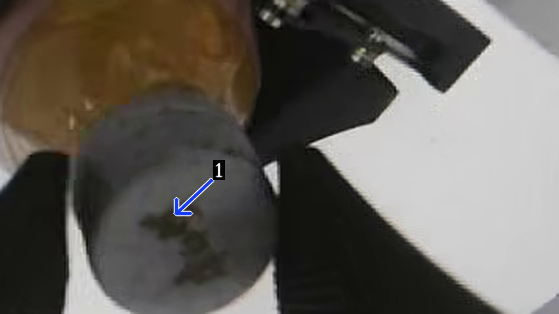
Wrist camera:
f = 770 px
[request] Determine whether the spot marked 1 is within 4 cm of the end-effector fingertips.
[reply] Yes.
